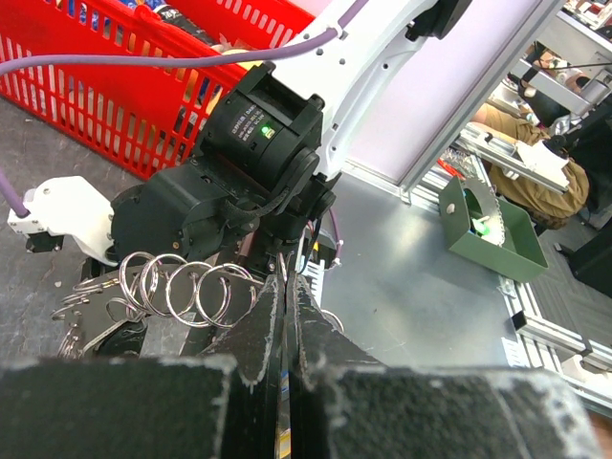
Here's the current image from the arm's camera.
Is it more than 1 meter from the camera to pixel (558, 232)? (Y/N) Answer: Y.
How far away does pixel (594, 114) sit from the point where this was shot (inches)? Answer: Its depth is about 50.7 inches.
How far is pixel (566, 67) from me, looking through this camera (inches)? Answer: Looks like 33.0 inches.
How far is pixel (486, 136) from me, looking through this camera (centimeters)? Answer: 135.5 centimeters.
